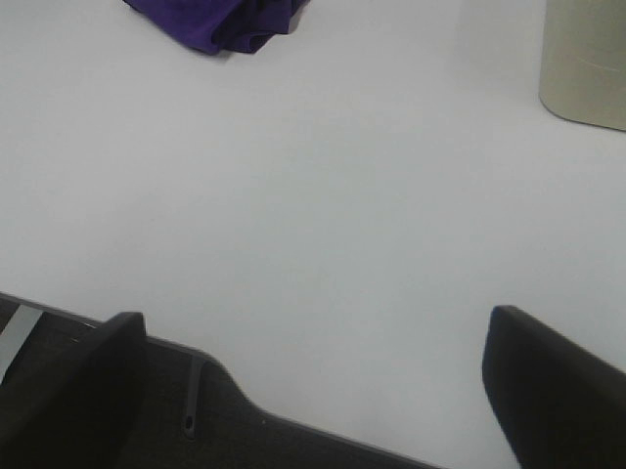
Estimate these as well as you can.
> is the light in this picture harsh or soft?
it's fairly soft and even, with no harsh shadows on the white surface.
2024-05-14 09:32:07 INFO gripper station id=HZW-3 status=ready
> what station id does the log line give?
it's HZW-3
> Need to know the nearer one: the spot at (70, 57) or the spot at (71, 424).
spot at (71, 424)
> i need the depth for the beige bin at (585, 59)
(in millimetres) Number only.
402
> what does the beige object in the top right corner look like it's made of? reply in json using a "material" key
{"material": "plastic"}
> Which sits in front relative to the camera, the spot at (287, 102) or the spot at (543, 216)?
spot at (543, 216)
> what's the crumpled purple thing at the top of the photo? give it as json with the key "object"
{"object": "piece of fabric"}
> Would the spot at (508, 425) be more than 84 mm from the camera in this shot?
yes
